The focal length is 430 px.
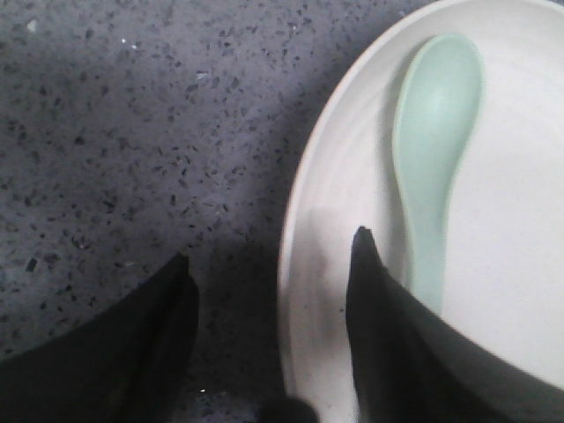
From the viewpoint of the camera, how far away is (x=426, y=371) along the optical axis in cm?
7.5

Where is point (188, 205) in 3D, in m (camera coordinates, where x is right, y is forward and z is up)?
(-0.031, 0.143, -0.005)

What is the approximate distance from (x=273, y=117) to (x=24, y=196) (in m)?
0.083

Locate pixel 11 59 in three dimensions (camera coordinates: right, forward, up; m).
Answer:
(-0.081, 0.130, 0.039)

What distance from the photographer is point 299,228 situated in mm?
130

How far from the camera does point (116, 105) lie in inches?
5.47

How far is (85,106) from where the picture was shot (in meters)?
0.135

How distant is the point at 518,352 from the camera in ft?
0.610

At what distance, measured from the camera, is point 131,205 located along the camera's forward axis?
0.136 meters

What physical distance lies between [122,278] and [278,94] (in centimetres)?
8.3

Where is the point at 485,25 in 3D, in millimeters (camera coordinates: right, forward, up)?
(79, 170, 65)

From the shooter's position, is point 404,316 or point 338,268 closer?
point 404,316

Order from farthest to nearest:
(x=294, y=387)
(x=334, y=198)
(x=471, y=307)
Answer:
(x=471, y=307) > (x=334, y=198) > (x=294, y=387)

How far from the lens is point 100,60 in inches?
5.48

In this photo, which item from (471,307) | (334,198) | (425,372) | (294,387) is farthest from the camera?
(471,307)

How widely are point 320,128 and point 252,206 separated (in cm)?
3.9

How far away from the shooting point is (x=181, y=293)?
4.24 inches

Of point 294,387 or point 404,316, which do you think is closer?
point 404,316

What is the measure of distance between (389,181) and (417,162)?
13mm

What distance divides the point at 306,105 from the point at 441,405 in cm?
11.7

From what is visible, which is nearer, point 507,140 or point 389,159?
point 389,159

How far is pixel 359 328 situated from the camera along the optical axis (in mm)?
109
